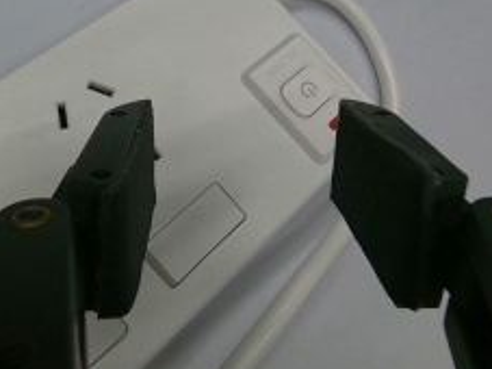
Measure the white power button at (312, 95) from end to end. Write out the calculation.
Actual size ≈ 1.2 cm
Endpoints: (296, 76), (321, 106)
Apparent size = √((321 − 296)² + (106 − 76)²) = 39 px
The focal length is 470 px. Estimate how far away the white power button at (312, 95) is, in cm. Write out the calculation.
Distance from the camera = focal length × actual size / apparent size = 470 × 1.2 / 39 = 14.5 cm
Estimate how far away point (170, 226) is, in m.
0.130
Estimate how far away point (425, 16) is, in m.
0.205
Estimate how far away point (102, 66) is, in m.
0.141
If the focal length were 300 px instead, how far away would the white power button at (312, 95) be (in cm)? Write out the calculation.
Distance from the camera = focal length × actual size / apparent size = 300 × 1.2 / 39 = 9.2 cm
